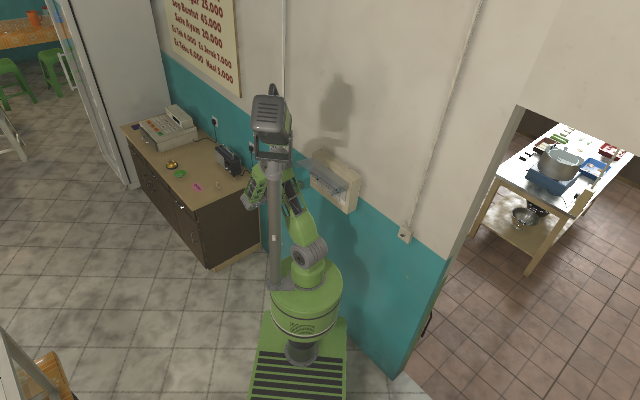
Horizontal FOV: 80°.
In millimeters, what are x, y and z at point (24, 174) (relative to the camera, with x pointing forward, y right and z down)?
(3988, -3066, -265)

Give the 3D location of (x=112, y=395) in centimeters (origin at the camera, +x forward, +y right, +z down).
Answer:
(246.1, -132.9, 125.2)

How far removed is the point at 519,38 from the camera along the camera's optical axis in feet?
3.828

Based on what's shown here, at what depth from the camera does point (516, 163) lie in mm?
3324

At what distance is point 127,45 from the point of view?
10.254 feet

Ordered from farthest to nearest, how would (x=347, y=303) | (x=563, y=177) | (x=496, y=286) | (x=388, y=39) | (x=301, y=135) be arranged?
(x=496, y=286) > (x=563, y=177) > (x=347, y=303) > (x=301, y=135) > (x=388, y=39)

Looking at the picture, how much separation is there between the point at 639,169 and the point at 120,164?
557.9cm

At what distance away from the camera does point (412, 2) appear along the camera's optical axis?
138.5cm

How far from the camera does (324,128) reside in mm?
2073

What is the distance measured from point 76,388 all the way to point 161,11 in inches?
109.72

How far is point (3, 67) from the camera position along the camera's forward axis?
15.237 feet

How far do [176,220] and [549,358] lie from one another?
309.6 centimetres

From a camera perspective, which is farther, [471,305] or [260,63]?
[471,305]

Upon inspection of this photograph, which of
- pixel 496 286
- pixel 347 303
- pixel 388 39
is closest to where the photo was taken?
pixel 388 39

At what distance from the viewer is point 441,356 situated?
2.808 m

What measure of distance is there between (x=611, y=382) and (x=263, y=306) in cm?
258.5

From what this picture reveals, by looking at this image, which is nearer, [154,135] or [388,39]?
[388,39]

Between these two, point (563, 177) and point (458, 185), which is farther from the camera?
point (563, 177)

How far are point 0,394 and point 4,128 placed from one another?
3.707 meters

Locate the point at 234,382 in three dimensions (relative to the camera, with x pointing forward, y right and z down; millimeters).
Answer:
(2572, -572, 1221)

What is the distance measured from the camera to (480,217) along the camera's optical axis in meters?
3.537

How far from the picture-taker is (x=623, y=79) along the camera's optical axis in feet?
3.336

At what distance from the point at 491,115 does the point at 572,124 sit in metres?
0.252
